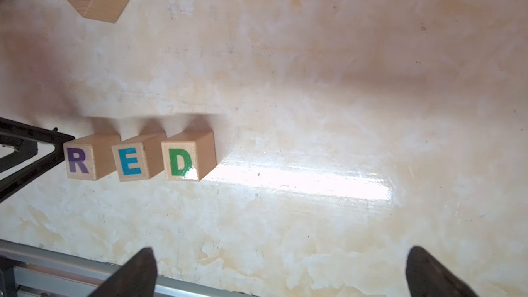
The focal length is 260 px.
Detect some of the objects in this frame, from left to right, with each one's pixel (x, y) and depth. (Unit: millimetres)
1. wooden letter block: [90, 157]; 215 mm
2. wooden letter block: [139, 157]; 203 mm
3. wooden letter block: [190, 156]; 194 mm

